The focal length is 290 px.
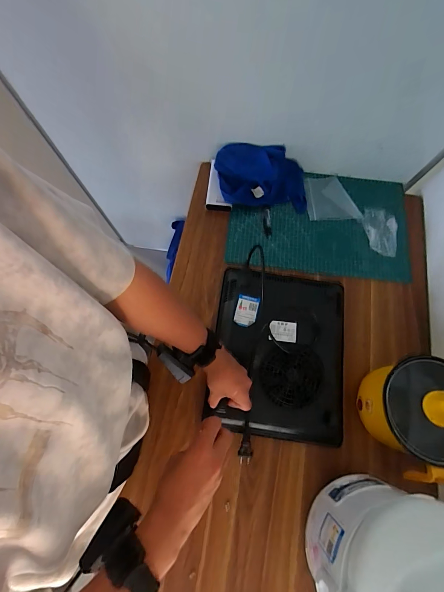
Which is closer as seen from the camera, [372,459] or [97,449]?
[97,449]

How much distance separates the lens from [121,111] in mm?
852

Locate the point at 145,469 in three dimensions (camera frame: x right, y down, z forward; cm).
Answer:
(-14.2, 32.4, 54.3)

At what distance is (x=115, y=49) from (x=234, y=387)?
0.73 metres

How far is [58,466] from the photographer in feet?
0.87

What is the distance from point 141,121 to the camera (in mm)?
875

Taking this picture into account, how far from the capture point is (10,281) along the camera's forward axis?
0.21 meters

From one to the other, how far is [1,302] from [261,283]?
48.0 centimetres

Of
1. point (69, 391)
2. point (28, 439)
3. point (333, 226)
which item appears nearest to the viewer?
point (28, 439)

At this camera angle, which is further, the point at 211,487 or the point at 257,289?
the point at 257,289

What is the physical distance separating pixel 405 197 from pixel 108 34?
2.650 ft

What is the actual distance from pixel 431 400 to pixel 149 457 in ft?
1.66

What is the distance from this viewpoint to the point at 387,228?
2.376 feet

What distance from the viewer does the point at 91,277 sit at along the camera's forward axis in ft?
0.96

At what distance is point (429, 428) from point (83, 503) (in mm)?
588

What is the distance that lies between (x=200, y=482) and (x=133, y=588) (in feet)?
0.36

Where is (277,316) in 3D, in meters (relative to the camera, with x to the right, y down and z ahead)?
(0.115, 0.042, 0.607)

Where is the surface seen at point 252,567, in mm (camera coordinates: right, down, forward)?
(55, 487, 521)

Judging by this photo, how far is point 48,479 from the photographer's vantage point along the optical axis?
0.25m

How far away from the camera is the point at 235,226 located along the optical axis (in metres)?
0.74

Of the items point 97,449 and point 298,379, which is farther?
point 298,379

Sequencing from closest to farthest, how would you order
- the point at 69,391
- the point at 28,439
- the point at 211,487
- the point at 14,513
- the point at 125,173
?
the point at 14,513 < the point at 28,439 < the point at 69,391 < the point at 211,487 < the point at 125,173

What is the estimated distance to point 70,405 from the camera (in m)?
0.27
